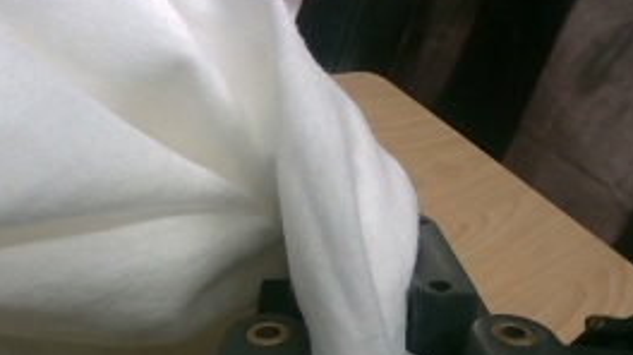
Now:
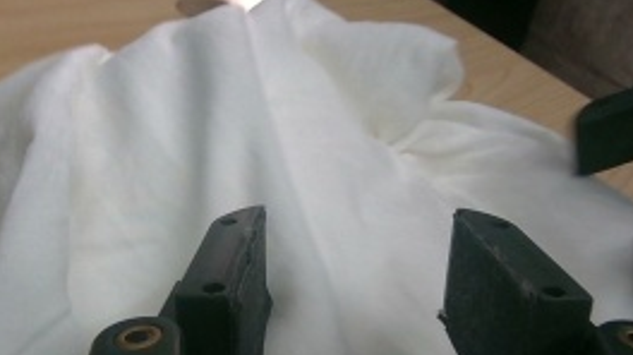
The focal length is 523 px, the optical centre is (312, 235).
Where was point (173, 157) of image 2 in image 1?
out of view
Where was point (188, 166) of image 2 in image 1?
out of view
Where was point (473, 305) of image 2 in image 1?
on the gripper
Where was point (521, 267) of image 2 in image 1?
on the gripper
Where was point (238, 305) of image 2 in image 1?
on the gripper
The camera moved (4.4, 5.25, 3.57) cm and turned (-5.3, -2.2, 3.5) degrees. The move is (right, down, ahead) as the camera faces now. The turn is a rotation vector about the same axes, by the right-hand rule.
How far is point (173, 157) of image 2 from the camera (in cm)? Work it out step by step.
In image 1: out of view, so can't triangulate
Depth ≈ 14.7 cm
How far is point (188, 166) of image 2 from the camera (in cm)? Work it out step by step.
In image 1: out of view, so can't triangulate
Depth ≈ 14.5 cm
